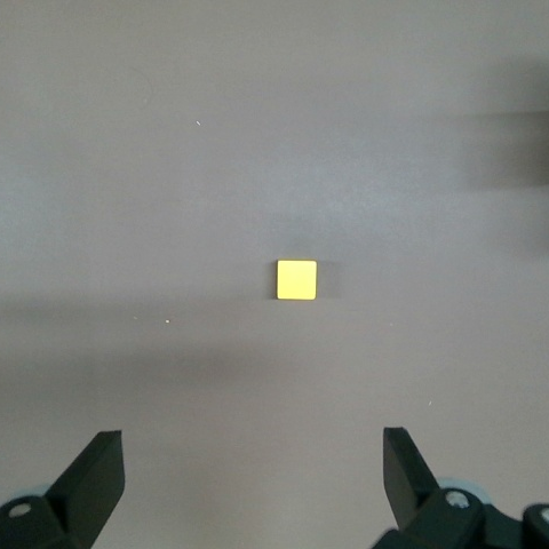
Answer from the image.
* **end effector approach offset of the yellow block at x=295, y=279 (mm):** 406
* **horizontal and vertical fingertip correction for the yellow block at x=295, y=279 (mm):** right 31, then up 9
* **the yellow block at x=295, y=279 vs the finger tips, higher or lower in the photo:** higher
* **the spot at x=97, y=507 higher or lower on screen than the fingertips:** lower
